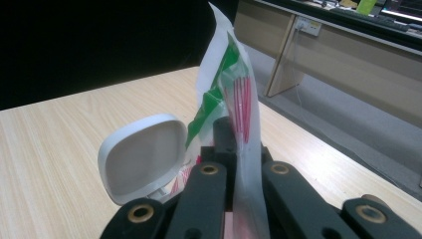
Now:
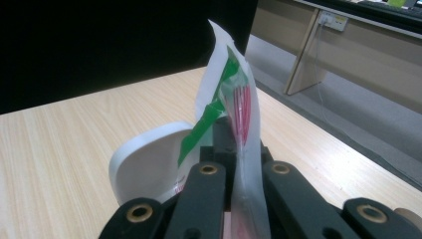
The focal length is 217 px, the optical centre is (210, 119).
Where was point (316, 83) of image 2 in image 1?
[295, 85]
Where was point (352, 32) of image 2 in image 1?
[326, 37]
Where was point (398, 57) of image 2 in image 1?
[367, 60]
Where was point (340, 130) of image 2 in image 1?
[318, 130]
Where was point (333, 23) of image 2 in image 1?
[309, 28]
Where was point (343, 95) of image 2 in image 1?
[320, 96]
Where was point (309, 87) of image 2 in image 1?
[288, 89]
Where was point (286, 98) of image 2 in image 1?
[266, 99]
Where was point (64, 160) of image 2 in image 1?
[45, 160]
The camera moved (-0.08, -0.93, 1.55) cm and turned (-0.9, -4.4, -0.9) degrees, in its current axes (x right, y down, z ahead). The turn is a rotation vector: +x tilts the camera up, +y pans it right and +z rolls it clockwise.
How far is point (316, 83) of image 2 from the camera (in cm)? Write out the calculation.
Same point in image 1: (295, 85)
Lens distortion: small
Without the rotation = (295, 85) rotated by (0.9, 4.4, 0.9) degrees = (316, 82)
Disparity in y = 82 − 83 = -1 px, too small to triangulate
Depth by eye ≈ 205.4 cm
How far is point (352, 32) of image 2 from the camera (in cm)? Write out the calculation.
Same point in image 1: (326, 37)
Lens distortion: small
Without the rotation = (326, 37) rotated by (0.9, 4.4, 0.9) degrees = (351, 31)
Disparity in x = 351 − 352 = -1 px, too small to triangulate
Depth by eye ≈ 137.9 cm
